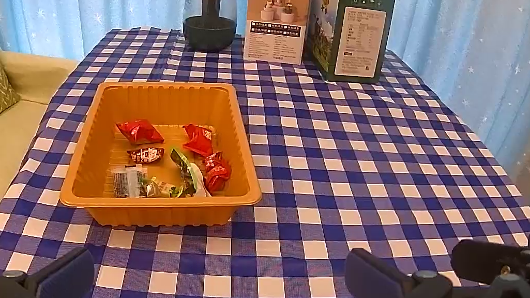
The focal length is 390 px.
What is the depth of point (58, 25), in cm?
131.3
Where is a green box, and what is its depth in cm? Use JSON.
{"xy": [349, 27], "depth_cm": 72.2}
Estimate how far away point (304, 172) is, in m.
0.548
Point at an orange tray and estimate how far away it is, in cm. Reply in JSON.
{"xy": [86, 166], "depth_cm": 44.7}
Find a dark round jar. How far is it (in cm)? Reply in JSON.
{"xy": [210, 16], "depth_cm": 86.9}
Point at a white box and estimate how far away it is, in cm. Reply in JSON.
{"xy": [277, 19], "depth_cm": 80.1}
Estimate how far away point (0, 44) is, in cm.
139.2
